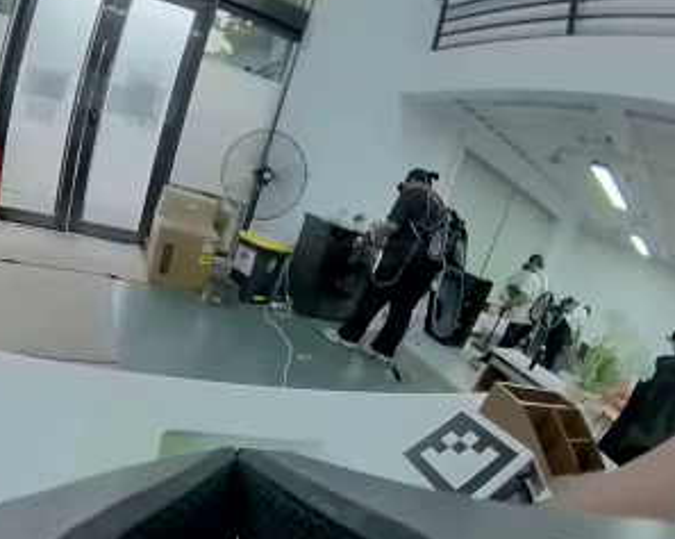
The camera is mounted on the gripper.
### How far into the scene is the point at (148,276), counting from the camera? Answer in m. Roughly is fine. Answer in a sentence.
The photo places the point at (148,276) at a depth of 2.4 metres.

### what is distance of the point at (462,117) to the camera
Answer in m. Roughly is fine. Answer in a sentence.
Looking through the camera, the point at (462,117) is about 4.3 metres away.

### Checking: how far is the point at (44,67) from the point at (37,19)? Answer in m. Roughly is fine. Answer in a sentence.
The distance from the point at (44,67) to the point at (37,19) is 0.5 metres.

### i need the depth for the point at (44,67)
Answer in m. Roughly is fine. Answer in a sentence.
The range from the camera to the point at (44,67) is 2.0 metres.

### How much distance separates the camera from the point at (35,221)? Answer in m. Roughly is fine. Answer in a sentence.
The estimated depth of the point at (35,221) from the camera is 2.3 metres.

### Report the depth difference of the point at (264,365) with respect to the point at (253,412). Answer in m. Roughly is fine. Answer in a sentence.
Measured from the camera, the point at (264,365) sits behind the point at (253,412) by 1.6 metres.

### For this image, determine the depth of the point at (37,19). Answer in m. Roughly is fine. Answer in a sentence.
In this image, the depth of the point at (37,19) is roughly 1.8 metres.

